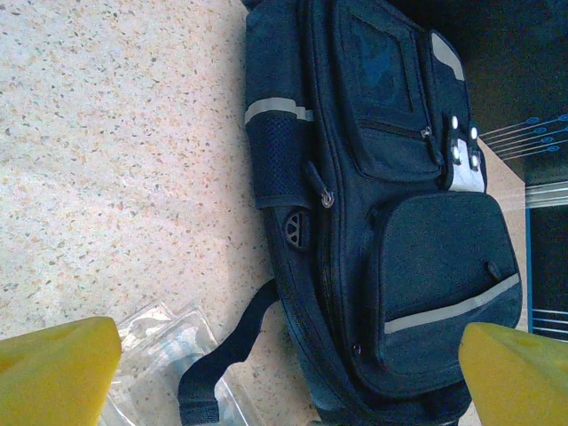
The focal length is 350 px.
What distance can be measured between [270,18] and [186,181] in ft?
0.494

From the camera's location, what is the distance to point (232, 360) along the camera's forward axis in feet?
0.882

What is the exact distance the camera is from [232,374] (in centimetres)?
27.1

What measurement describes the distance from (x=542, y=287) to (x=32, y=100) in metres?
0.910

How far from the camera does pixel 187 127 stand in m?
0.271

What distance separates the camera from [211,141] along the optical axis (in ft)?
0.928

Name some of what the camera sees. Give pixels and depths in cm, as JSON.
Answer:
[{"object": "ruler pack", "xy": [164, 341], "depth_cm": 24.1}]

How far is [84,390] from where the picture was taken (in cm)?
8.0

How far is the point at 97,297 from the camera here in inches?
8.60

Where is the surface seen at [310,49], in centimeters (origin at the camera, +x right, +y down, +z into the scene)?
(2.1, -13.2, 27.8)

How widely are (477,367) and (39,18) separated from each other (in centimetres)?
28.9

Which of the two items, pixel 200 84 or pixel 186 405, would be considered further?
pixel 200 84

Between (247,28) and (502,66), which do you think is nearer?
(247,28)

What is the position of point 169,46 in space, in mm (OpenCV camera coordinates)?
(-90, -130, 268)

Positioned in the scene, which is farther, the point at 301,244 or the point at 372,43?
the point at 372,43

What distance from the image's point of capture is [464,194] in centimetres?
34.9

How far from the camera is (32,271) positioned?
0.653ft

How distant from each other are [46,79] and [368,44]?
0.846 ft
